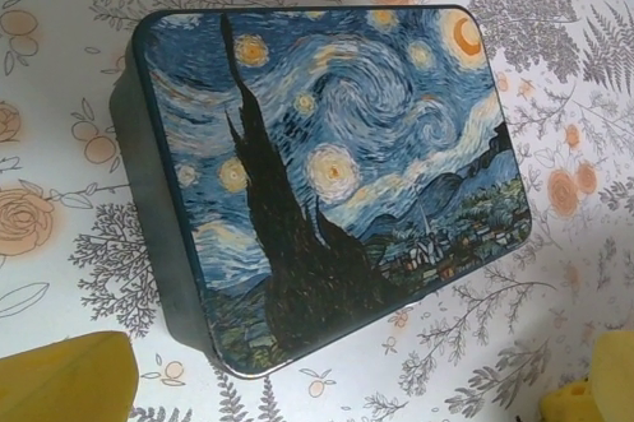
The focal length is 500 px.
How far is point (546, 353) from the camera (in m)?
0.362
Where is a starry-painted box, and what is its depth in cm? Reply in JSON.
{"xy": [320, 158], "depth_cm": 19.3}
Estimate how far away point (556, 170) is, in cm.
40.8
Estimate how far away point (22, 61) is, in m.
0.205
